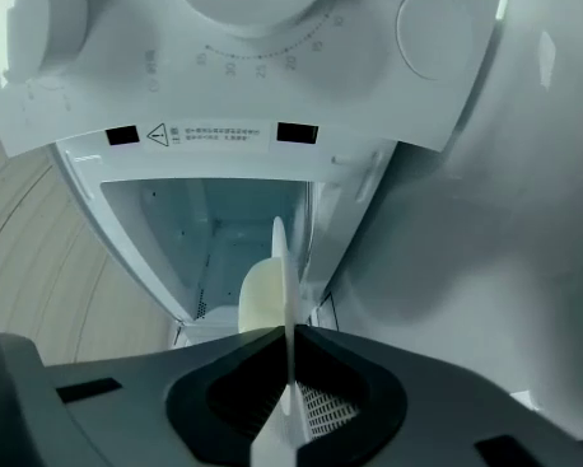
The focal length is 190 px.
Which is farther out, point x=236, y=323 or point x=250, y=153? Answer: point x=236, y=323
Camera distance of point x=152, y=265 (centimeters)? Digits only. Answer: 18.2
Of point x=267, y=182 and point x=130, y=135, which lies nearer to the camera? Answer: point x=130, y=135
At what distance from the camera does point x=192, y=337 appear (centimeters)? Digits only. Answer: 28.3
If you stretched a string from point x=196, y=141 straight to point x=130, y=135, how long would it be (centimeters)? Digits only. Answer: 4.2
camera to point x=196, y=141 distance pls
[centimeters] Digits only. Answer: 9.7
